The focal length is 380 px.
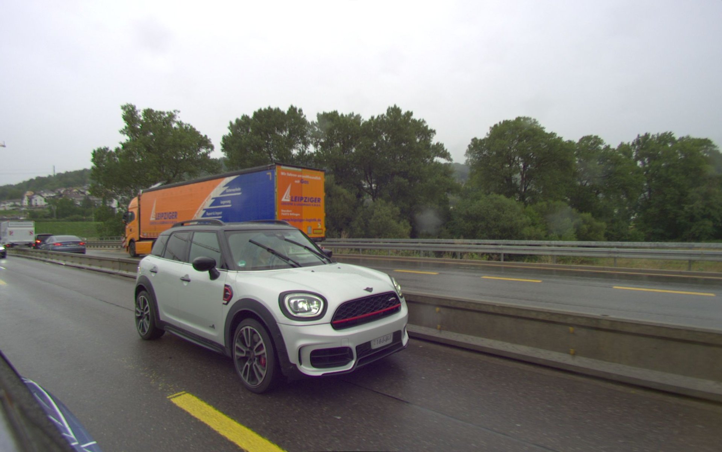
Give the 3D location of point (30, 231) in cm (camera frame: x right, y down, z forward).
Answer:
(-3192, 63, 3690)

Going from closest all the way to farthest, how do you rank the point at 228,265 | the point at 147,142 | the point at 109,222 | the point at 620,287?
the point at 228,265
the point at 620,287
the point at 147,142
the point at 109,222

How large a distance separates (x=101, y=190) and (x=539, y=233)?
80.6m

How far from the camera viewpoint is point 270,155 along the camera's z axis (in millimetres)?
69808

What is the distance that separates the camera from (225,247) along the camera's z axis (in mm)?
5872

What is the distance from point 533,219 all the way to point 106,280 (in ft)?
256

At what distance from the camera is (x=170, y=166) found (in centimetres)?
6463

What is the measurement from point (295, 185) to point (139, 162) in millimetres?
65443

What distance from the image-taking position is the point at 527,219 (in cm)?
6931

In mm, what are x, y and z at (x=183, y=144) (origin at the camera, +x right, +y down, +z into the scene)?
(-28633, -12966, 62532)

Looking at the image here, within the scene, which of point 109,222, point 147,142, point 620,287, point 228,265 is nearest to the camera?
point 228,265

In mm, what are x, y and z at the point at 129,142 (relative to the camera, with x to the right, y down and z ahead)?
(-38013, -13406, 63122)

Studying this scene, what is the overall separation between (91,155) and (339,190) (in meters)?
66.3

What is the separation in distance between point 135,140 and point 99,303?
64.7 m

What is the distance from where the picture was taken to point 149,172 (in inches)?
2680

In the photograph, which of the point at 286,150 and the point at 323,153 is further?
the point at 323,153

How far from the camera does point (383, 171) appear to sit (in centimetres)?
7146

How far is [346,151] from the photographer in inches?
2960

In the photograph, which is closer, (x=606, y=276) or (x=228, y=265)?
(x=228, y=265)

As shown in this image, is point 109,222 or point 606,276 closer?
point 606,276

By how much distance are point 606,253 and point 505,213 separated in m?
58.6

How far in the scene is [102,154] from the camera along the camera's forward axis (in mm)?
65020

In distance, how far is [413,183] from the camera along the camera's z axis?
72349mm
